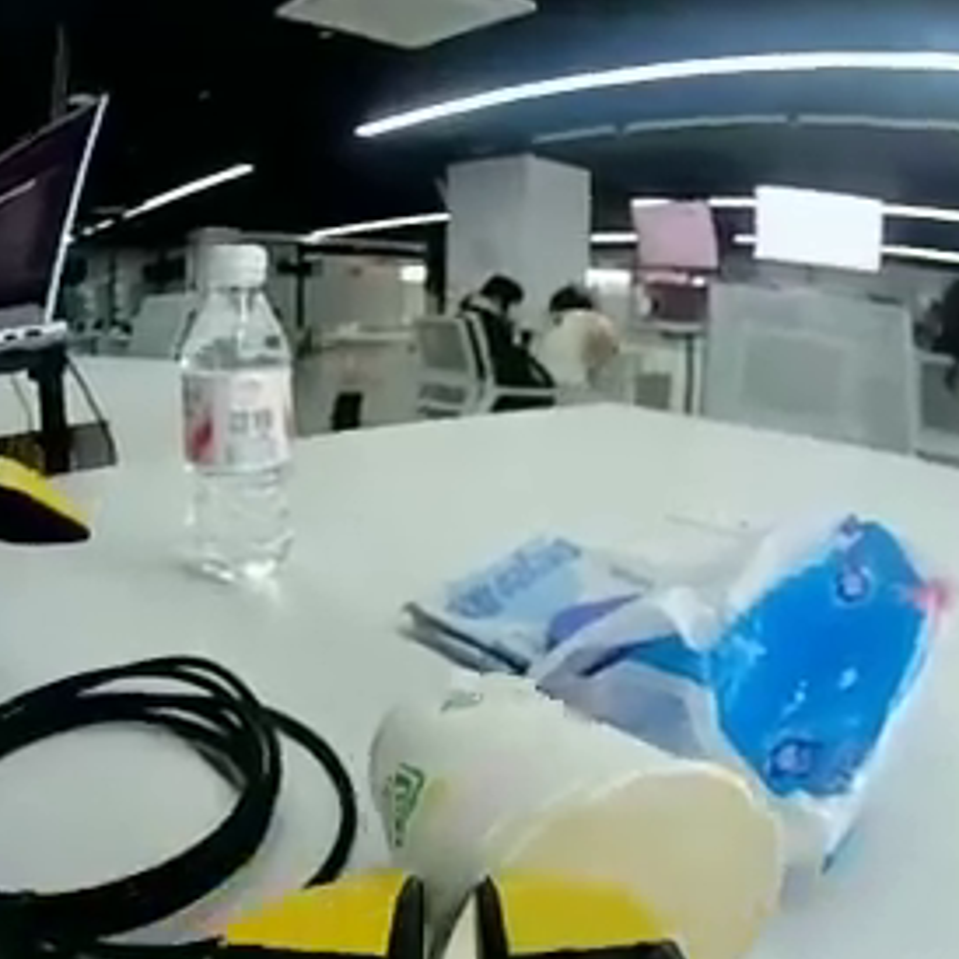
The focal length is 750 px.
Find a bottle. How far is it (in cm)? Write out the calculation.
Position in the image: (232, 355)
Opposite edges: (182, 414), (291, 409)
Size in the image = √((291 - 182)² + (414 - 409)²) = 109 px
Physical size ≈ 5.7 cm
Distance = focal length · physical size / size in the image = 750 · 5.7 / 109 = 39.2 cm
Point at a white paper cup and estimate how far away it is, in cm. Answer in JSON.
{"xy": [495, 778], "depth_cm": 12.4}
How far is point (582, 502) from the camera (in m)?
0.58
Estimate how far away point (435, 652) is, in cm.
31.8
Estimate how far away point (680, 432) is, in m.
0.93
